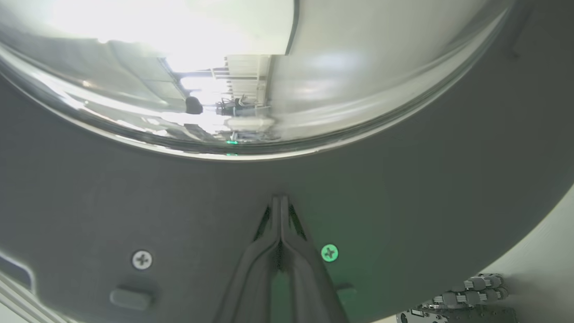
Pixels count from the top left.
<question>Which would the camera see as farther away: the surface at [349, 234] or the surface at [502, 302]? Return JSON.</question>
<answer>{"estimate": "surface at [502, 302]"}</answer>
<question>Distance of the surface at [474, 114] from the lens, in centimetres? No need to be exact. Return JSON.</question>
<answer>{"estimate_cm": 13}</answer>
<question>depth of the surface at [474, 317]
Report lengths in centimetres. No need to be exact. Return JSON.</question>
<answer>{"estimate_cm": 33}</answer>
